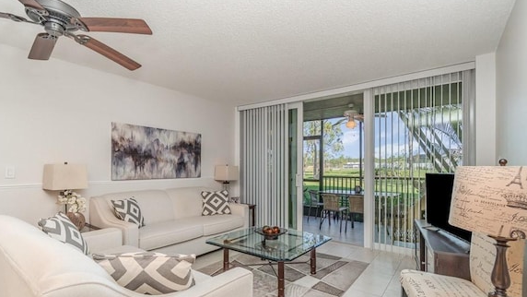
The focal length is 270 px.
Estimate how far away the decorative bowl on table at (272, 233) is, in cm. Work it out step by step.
Edge pixels: (254, 231), (286, 231)
Physical span ≈ 35.0 cm
Span in the image = 286 - 254 = 32 px
Distance from the camera = focal length × physical span / span in the image = 270 × 35.0 / 32 = 295.3 cm
